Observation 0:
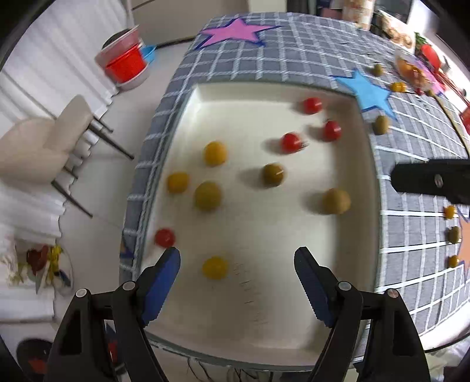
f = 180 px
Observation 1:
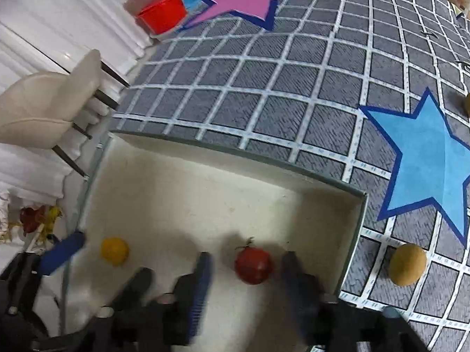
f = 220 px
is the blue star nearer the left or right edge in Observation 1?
Right.
